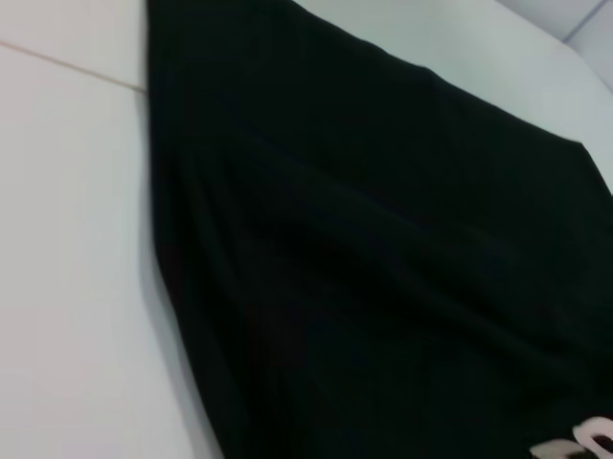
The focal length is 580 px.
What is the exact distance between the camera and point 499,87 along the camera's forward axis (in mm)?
663

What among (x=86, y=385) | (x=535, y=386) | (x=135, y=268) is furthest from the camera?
(x=535, y=386)

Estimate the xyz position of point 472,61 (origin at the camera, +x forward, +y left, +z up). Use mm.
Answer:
(672, -197, 196)

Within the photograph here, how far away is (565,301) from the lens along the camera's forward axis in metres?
0.401

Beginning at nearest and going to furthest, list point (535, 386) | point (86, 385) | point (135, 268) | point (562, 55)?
point (86, 385), point (135, 268), point (535, 386), point (562, 55)

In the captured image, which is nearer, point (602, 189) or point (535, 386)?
point (535, 386)

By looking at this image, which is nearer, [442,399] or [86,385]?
[86,385]

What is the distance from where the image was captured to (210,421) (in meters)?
0.209

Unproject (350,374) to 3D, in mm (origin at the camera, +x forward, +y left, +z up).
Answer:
(249, -21, -61)

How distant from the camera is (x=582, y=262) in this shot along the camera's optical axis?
46.8cm

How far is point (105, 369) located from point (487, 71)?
1.973ft

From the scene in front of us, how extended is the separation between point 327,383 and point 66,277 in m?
0.108

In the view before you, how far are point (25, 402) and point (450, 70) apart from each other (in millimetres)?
537

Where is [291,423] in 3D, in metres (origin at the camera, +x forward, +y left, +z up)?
(0.216, 0.003, -0.070)

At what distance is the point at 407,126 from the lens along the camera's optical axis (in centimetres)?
45.6

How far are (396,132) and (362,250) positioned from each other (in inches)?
6.85

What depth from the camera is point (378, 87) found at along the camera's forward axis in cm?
47.2

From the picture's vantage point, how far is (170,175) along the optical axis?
0.894ft

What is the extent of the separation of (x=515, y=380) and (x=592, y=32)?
3.120 ft

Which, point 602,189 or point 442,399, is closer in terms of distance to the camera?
point 442,399

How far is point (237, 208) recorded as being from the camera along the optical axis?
0.272 metres

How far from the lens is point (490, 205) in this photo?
445 millimetres

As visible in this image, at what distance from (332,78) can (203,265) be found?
23.9 cm
